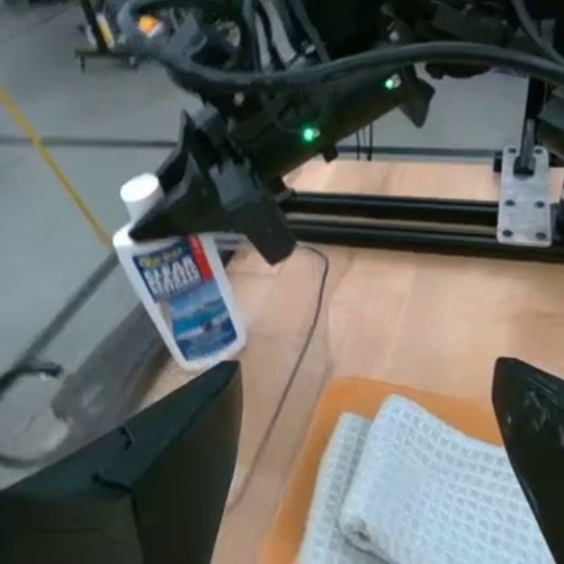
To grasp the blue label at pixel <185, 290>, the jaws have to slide left.
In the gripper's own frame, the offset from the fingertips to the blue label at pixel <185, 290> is 112 mm to the left, 79 mm down and 265 mm forward.
